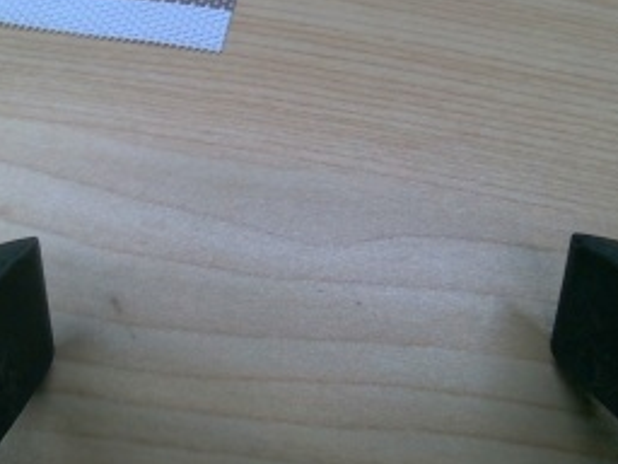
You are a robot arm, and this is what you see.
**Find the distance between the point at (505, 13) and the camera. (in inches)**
~5.8 in

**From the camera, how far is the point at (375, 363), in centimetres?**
~10.2 cm

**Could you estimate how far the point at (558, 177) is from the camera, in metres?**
~0.125 m

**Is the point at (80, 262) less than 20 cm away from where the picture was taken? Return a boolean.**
true

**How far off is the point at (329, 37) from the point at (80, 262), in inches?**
~3.3 in

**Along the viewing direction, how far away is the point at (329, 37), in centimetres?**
~13.6 cm

